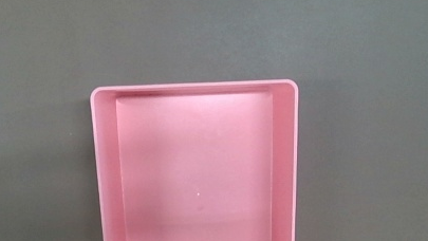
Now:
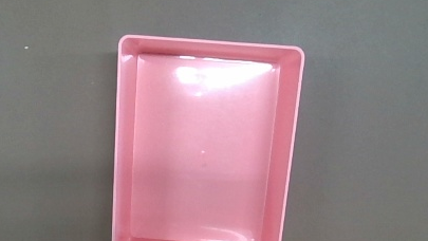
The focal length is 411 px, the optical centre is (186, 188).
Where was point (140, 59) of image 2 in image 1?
[118, 103]
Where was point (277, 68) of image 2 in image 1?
[269, 97]
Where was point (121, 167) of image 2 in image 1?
[110, 226]
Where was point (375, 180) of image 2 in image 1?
[389, 203]
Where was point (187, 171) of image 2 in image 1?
[184, 216]
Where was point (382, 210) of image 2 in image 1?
[399, 234]
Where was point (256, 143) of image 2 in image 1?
[254, 178]
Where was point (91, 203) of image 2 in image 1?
out of view
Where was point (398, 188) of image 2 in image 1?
[415, 209]
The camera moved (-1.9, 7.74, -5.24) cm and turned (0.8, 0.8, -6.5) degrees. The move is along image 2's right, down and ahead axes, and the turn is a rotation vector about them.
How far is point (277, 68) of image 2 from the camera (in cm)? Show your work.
Match in image 1: (269, 97)
Lens distortion: small
With the camera's turn undone = (269, 97) rotated by (-0.8, -0.8, 6.5) degrees = (272, 113)
Disparity in y = 113 - 68 = 45 px
Pixels from centre = 113 - 188 = -75 px
Depth = (focal length * move down - pixels from centre * move ahead) / disparity = (411 * 7.74 - (-75) * (-5.24)) / 45 = (3181.14 - 393) / 45 = 2788.14 / 45 = 62.0 cm
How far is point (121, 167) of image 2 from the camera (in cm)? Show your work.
Match in image 1: (110, 226)
Lens distortion: small
With the camera's turn undone = (110, 226) rotated by (-0.8, -0.8, 6.5) degrees = (100, 223)
Disparity in y = 223 - 167 = 56 px
Pixels from centre = 223 - 188 = 35 px
Depth = (focal length * move down - pixels from centre * move ahead) / disparity = (411 * 7.74 - 35 * (-5.24)) / 56 = (3181.14 - (-183.4)) / 56 = 3364.54 / 56 = 60.1 cm
